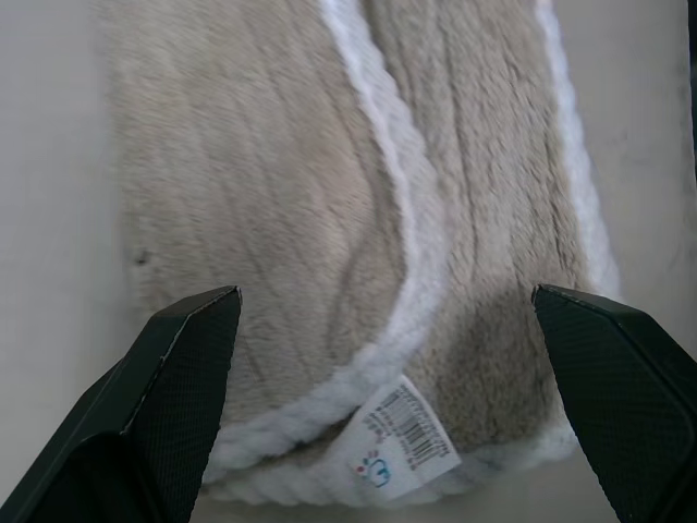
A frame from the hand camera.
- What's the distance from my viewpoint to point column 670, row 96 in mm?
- 106 millimetres
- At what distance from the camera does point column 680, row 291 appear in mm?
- 101 millimetres
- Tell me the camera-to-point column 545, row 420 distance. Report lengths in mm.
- 95 millimetres
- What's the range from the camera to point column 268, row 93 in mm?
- 116 millimetres
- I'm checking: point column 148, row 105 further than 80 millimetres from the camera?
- yes
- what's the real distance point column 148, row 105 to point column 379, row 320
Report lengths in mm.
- 89 millimetres
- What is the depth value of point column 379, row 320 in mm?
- 98 millimetres
